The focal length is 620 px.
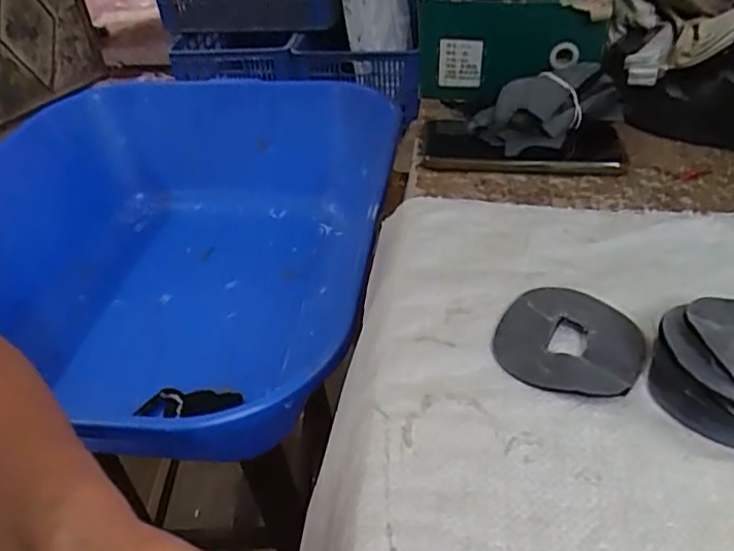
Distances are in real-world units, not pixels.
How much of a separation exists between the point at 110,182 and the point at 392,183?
20.98 inches

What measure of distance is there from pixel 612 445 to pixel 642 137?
1.139ft

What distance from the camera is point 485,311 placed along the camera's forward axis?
1.225ft

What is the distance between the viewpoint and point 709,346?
1.035 ft

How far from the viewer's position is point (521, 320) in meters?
0.361

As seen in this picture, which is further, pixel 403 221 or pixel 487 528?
pixel 403 221

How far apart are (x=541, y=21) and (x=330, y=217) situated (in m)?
0.408

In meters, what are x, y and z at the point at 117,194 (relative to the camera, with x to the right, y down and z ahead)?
(-0.375, -0.121, 0.934)

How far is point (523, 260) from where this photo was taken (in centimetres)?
41.5

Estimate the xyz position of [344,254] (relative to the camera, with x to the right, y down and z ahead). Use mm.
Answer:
(-31, -29, 861)

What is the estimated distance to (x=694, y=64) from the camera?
600mm

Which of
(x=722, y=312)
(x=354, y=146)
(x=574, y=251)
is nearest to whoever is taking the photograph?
(x=722, y=312)

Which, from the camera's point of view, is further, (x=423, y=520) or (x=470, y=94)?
(x=470, y=94)

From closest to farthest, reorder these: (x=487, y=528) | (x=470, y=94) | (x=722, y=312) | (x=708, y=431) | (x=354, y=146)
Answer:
(x=487, y=528)
(x=708, y=431)
(x=722, y=312)
(x=470, y=94)
(x=354, y=146)

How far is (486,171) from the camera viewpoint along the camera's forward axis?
1.672 feet

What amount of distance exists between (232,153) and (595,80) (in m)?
0.556

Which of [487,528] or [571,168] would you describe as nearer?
[487,528]

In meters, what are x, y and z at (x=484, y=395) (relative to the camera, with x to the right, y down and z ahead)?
(0.060, 0.062, 0.320)

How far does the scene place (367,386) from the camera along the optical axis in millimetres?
341

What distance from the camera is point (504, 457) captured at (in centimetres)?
29.4

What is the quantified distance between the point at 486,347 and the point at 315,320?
418 millimetres

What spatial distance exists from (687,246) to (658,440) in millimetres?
172

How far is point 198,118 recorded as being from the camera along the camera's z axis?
0.921m
